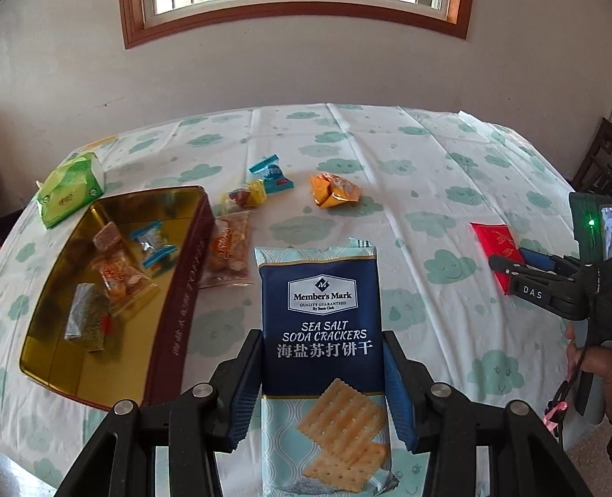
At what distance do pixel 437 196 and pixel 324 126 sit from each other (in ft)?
0.847

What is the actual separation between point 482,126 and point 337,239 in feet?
1.830

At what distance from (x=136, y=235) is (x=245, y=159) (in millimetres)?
207

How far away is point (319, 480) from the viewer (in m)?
0.077

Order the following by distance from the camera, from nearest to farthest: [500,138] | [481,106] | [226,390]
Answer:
[226,390] → [500,138] → [481,106]

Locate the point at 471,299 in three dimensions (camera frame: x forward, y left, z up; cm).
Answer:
(24.6, -16.8, -5.0)

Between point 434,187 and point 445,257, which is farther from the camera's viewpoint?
point 434,187

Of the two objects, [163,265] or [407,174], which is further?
[407,174]

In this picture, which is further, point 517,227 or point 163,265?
point 517,227

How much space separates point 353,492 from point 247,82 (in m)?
1.322

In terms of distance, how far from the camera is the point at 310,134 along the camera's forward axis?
471mm

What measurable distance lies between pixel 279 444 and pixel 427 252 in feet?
0.845

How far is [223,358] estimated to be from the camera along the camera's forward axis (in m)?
0.213

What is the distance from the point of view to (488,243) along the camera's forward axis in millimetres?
282

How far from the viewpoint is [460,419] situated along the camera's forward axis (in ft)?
0.182

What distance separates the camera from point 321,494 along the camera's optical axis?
7.4cm

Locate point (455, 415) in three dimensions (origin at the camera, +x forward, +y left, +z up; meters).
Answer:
(0.058, -0.040, -0.045)

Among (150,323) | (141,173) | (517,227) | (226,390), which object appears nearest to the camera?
(226,390)

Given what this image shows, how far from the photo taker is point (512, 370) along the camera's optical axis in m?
0.190

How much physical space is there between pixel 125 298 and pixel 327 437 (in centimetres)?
24.4

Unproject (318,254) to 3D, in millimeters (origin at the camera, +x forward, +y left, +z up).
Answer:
(123, -5, -3)

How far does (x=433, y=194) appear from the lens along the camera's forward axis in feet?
1.174

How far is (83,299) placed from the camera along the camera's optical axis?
0.665ft
